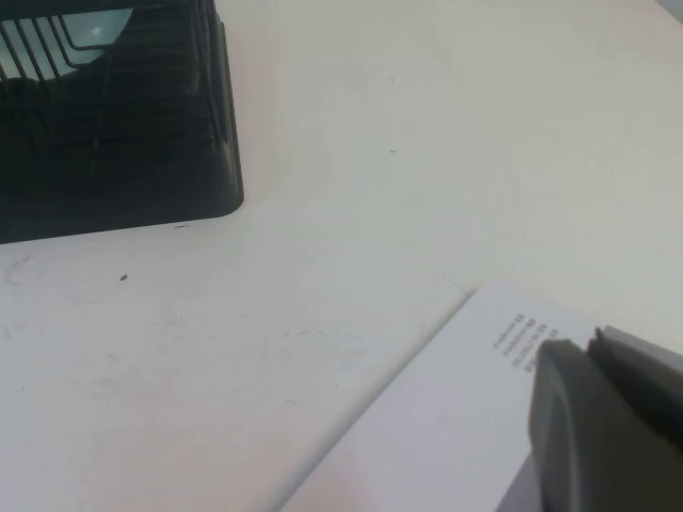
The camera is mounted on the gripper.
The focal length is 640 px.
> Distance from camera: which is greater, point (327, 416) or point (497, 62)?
Point (497, 62)
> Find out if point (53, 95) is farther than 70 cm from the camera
Nope
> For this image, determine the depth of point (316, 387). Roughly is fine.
28 cm
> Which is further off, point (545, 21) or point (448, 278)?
Point (545, 21)
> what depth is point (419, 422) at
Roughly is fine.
26 cm
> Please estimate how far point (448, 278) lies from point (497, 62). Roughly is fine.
24 cm
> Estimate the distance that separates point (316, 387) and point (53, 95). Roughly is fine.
23 cm
